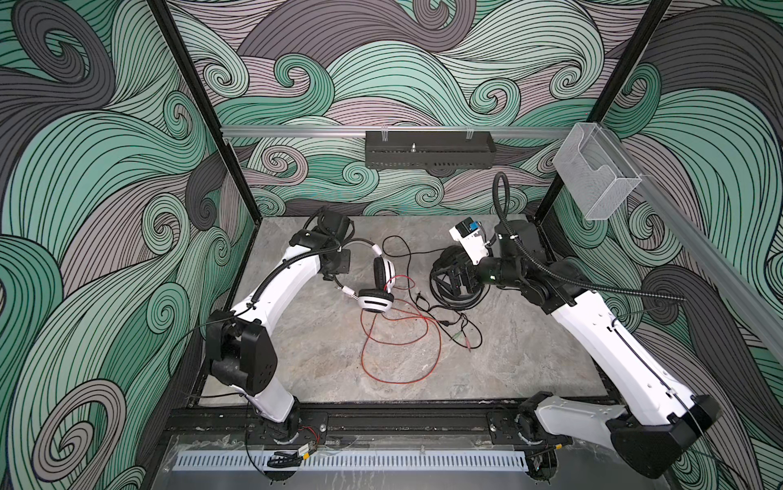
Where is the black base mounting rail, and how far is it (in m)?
(324, 424), 0.750 m
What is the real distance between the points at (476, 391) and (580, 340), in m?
0.44
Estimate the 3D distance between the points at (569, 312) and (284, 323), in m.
0.79
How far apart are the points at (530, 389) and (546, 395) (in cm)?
16.5
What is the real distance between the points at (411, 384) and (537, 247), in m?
0.53
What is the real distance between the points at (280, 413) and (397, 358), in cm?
35.9
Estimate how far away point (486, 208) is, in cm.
127.2
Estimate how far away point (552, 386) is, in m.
0.82
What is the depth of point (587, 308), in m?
0.45
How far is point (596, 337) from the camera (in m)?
0.43
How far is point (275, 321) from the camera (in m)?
0.49
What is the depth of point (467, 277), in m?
0.60
